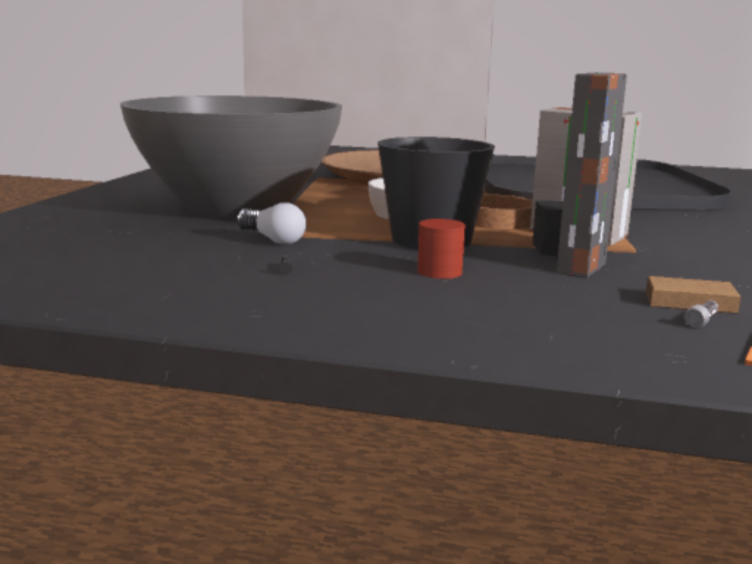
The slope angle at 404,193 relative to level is 80 deg.
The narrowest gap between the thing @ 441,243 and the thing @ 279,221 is 4 in.
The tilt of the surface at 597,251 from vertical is 0 deg.
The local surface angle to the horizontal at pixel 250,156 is 64 deg.
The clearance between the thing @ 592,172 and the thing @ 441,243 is 3 in.
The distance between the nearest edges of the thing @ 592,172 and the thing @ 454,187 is 3 in.
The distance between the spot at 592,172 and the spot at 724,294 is 4 in.
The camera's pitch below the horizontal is 17 deg.
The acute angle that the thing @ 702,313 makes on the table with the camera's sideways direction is 49 deg.
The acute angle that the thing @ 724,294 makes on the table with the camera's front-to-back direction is 79 deg.
